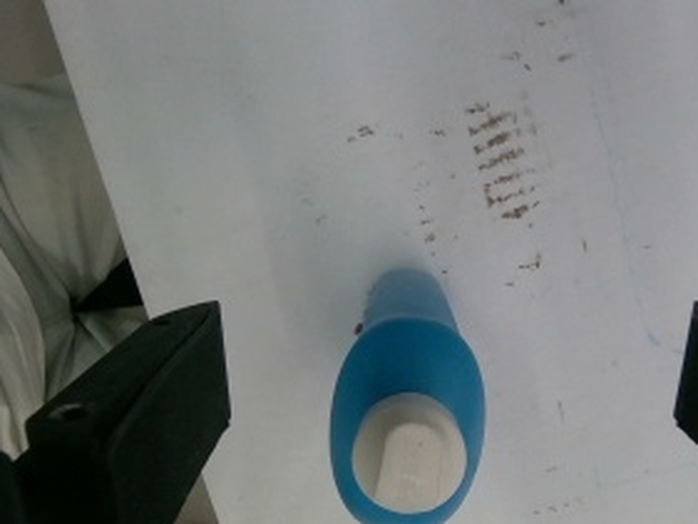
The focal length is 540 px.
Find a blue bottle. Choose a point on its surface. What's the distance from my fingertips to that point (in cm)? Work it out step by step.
Where the fingertips would meet: pixel (444, 329), depth ~ 11.2 cm
Blue bottle: pixel (408, 418), depth ~ 14.4 cm
Forward = object depth - fingertip depth = 14.4 - 11.2 = 3.2 cm
Right of the fingertips ~ -0.7 cm
Down from the fingertips ~ 2.6 cm
Straight-line distance = sqrt(forward**2 + right**2 + down**2) = sqrt(3.2**2 + (-0.7)**2 + 2.6**2) = 4.2 cm
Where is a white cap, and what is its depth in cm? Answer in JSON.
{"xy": [408, 453], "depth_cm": 14.4}
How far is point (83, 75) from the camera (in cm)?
31.9
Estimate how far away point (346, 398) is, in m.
0.17
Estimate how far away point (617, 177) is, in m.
0.33
